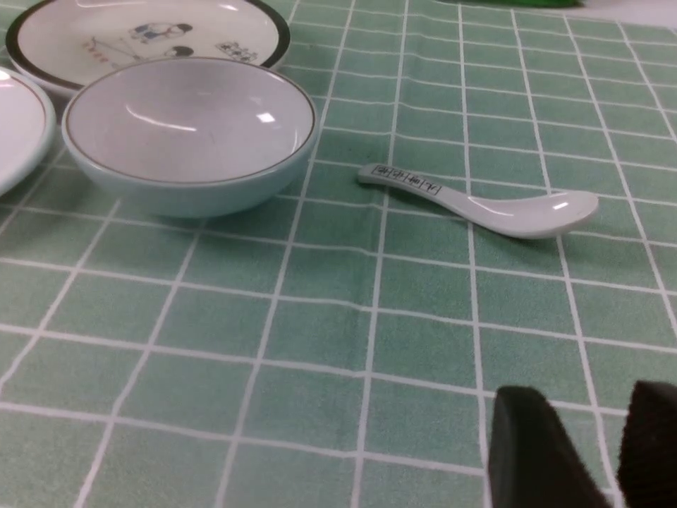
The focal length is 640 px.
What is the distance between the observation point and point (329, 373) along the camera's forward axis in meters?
0.266

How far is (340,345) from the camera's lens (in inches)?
10.91

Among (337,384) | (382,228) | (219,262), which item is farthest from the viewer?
(382,228)

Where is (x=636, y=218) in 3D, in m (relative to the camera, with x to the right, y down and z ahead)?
(0.167, -0.020, 0.357)

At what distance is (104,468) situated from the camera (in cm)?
23.0

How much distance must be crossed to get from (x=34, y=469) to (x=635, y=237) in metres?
0.304

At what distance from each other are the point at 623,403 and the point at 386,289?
0.371 feet

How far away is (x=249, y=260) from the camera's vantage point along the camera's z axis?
31.6 centimetres

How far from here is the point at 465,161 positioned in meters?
0.392

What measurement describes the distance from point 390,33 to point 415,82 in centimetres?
8.5

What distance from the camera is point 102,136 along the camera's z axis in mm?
348

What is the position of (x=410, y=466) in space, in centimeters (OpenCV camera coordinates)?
(2.7, 7.9, 23.5)

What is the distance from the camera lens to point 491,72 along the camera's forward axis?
19.02 inches

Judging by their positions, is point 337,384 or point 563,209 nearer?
point 337,384

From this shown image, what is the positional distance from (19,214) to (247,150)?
0.126 meters

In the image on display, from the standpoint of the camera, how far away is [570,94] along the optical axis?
18.27 inches

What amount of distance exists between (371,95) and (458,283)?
0.187m

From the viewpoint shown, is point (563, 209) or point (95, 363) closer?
point (95, 363)

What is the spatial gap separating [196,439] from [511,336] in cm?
14.3

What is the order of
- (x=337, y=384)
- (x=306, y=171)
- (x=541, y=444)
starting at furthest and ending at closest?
(x=306, y=171)
(x=337, y=384)
(x=541, y=444)

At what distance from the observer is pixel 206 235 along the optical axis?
1.075 ft

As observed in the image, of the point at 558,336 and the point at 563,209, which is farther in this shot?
the point at 563,209

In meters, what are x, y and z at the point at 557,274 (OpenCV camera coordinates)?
(0.110, 0.010, 0.320)
